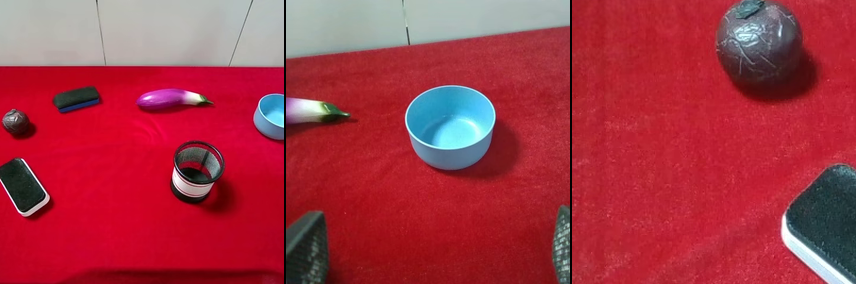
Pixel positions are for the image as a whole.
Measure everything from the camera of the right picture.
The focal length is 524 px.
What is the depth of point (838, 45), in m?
0.478
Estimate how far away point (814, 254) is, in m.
0.346
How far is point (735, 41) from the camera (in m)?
0.412
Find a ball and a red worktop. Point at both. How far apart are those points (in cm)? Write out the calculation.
Ball: at (761, 44), depth ≈ 40.8 cm
Red worktop: at (593, 214), depth ≈ 39.6 cm
Offset in the image plane ≈ 18.0 cm
Depth offset = 40.8 - 39.6 = 1.2 cm
Distance = sqrt(offset in the image plane^2 + depth offset^2) = sqrt(18.0^2 + 1.2^2) = 18.0 cm
